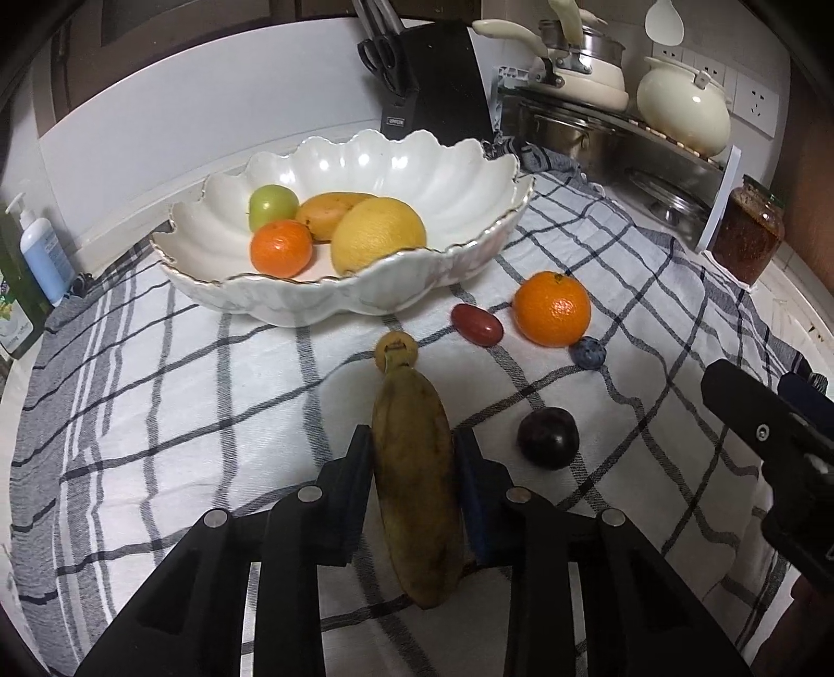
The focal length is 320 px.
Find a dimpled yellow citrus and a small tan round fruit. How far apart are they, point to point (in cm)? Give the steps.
Dimpled yellow citrus: at (380, 226), depth: about 16.6 cm
Small tan round fruit: at (395, 349), depth: about 15.7 cm
Offset across the image: about 6.8 cm
Depth offset = 16.6 - 15.7 = 0.9 cm
Straight-line distance = sqrt(offset across the image^2 + depth offset^2) = sqrt(6.8^2 + 0.9^2) = 6.9 cm
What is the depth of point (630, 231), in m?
0.274
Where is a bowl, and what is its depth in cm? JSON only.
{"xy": [470, 200], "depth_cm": 25.6}
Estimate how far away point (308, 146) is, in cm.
28.6
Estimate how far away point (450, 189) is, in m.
0.276
